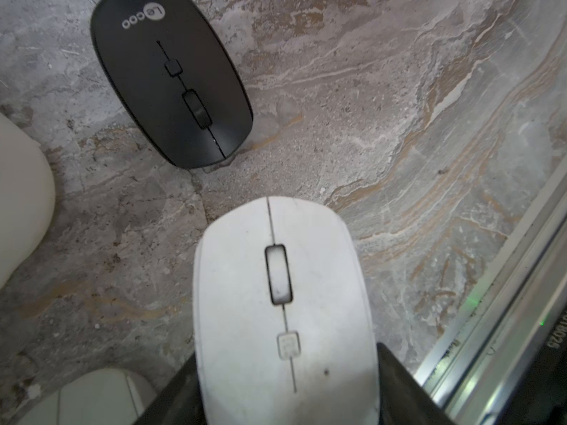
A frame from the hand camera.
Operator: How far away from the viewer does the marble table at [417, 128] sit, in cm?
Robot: 15.8cm
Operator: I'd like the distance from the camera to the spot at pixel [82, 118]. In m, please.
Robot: 0.133m
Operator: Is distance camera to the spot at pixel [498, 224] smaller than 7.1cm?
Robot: No
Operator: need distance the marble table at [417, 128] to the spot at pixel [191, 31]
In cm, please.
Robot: 14.3cm
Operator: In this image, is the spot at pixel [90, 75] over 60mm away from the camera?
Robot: Yes
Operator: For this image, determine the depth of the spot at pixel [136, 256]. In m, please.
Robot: 0.126m
